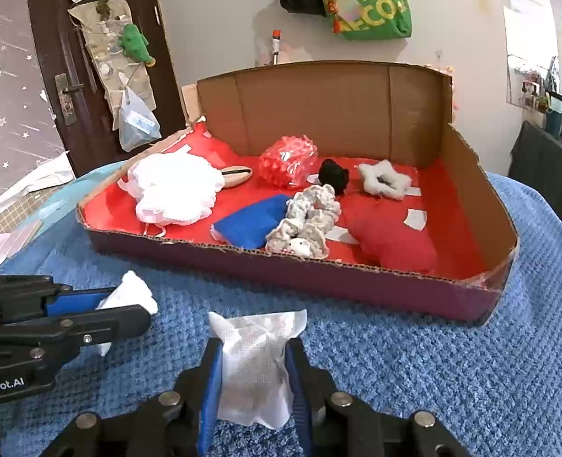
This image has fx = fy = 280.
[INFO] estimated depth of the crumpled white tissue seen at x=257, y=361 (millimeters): 109
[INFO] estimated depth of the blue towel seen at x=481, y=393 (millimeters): 107
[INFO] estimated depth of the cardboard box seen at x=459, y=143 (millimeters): 227
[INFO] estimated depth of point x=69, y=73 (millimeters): 840
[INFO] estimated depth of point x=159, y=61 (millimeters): 1290
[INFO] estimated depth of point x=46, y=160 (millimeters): 810
